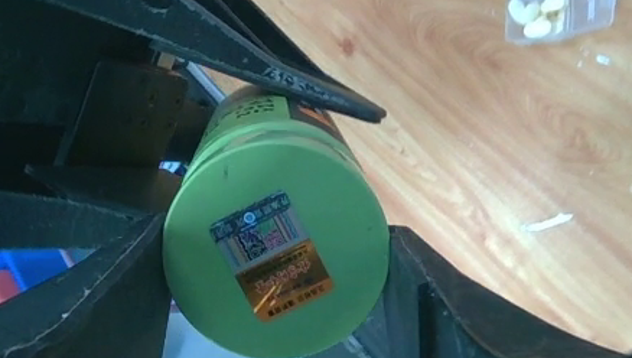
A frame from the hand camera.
How much farther into the scene does the surface at (590,59) lie than the surface at (286,70) in centimeters? Answer in JSON. -> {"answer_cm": 19.6}
